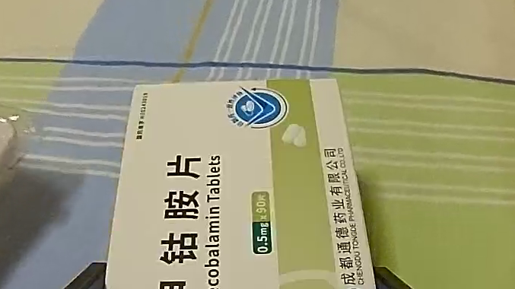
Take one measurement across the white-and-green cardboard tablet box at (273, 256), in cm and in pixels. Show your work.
Physical size ≈ 6.3 cm
Edge pixels: (107, 260), (371, 255)
Size in pixels = √((371 - 107)² + (260 - 255)²) = 264 px
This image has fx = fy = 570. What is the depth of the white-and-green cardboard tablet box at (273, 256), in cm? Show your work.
Distance from the camera = focal length × physical size / size in pixels = 570 × 6.3 / 264 = 13.6 cm
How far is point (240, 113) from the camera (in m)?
0.163
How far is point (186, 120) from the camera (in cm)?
16.3
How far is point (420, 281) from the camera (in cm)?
19.5
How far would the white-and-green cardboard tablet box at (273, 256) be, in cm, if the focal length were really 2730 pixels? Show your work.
Distance from the camera = focal length × physical size / size in pixels = 2730 × 6.3 / 264 = 65.1 cm
